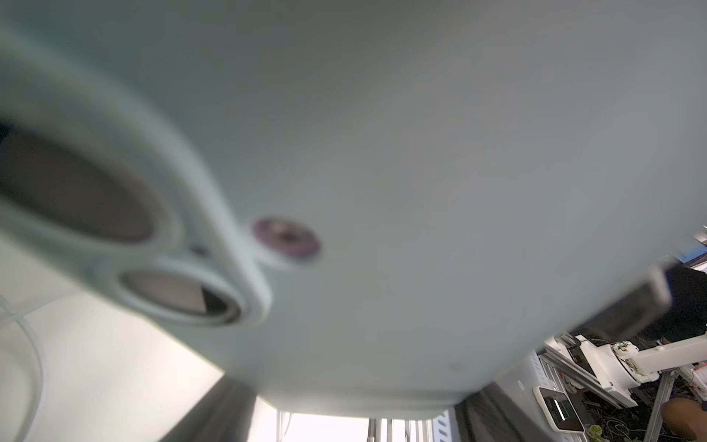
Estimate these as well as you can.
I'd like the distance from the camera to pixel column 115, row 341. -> 22 cm
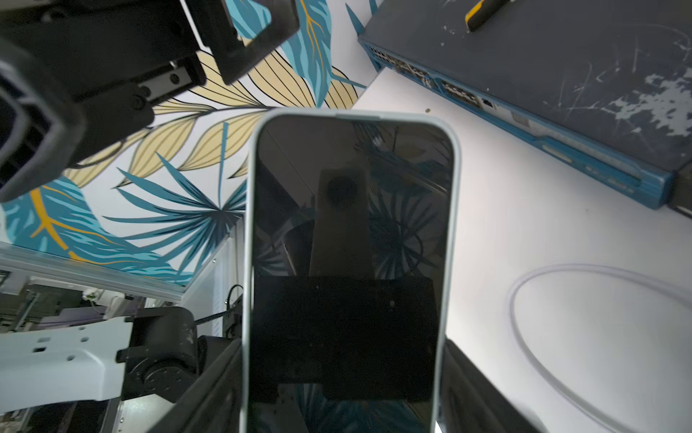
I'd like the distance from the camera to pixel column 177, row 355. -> 26 cm
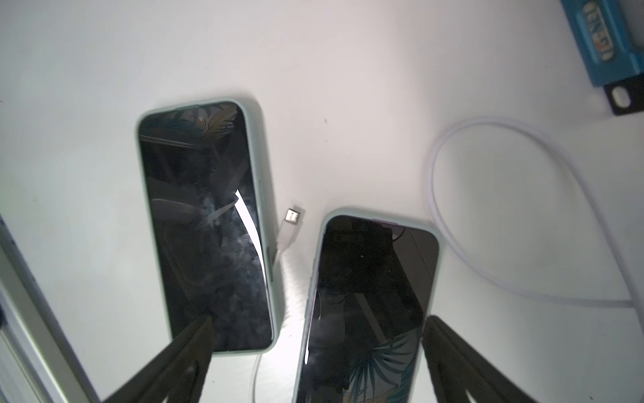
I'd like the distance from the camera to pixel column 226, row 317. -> 15 cm
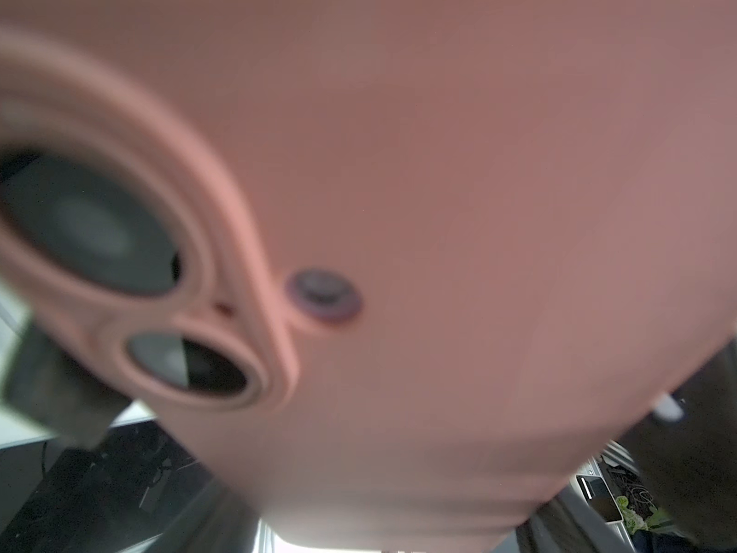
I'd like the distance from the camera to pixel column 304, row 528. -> 7 cm
